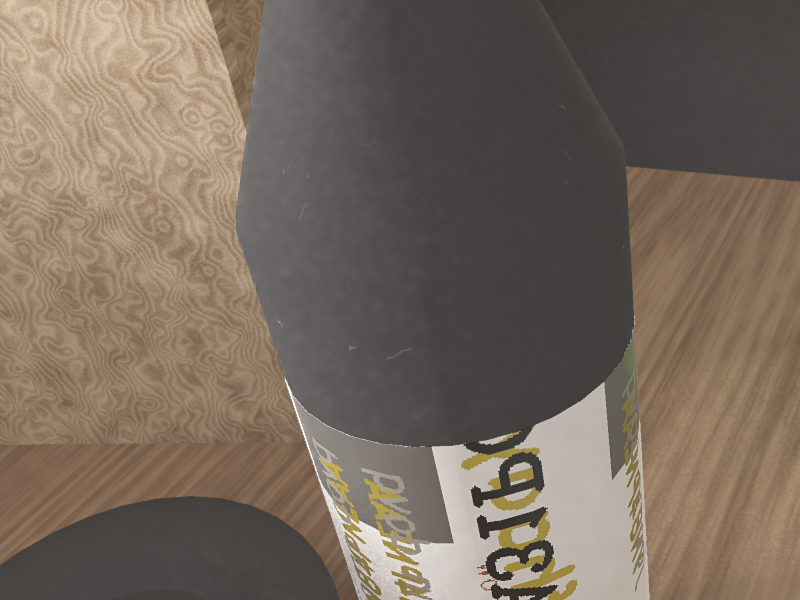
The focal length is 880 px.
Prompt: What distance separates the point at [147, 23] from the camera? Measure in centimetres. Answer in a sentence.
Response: The distance from the camera to the point at [147, 23] is 29.5 centimetres.

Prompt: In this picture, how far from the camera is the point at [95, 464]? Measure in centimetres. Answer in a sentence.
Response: The point at [95, 464] is at a depth of 41.2 centimetres.

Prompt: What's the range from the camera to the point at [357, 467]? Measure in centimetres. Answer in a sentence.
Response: Looking through the camera, the point at [357, 467] is about 17.3 centimetres away.

